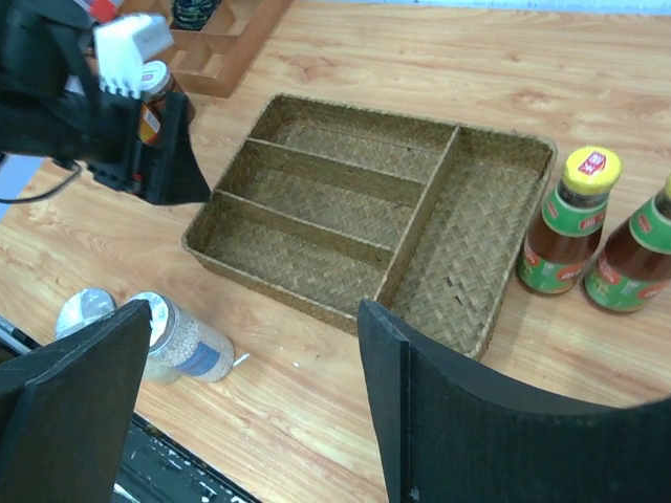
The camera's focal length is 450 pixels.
Measured sideways from the fingers, the position of the white-lidded jar at (190,348) is 7 cm to the left.
Counting only the direction the gripper points, the woven tray at (374,203) is ahead of the jaw tips by 32 cm.
Measured from the camera, the white-lidded jar at (190,348) is 44 cm away.
